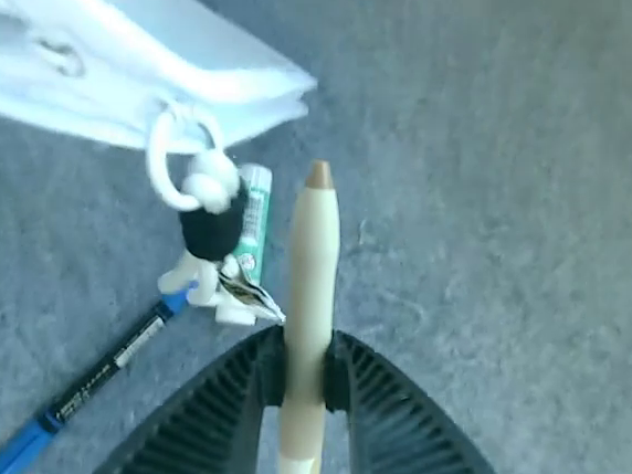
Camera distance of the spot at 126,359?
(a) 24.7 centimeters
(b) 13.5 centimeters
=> a
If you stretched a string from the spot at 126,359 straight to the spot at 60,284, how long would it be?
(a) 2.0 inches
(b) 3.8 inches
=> a
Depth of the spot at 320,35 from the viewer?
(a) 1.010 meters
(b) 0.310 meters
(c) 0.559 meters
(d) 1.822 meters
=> b
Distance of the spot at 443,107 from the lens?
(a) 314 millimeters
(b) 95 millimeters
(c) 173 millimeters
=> a
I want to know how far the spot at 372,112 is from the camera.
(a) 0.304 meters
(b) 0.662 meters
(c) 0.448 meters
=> a
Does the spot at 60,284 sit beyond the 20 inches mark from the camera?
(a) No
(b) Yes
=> a
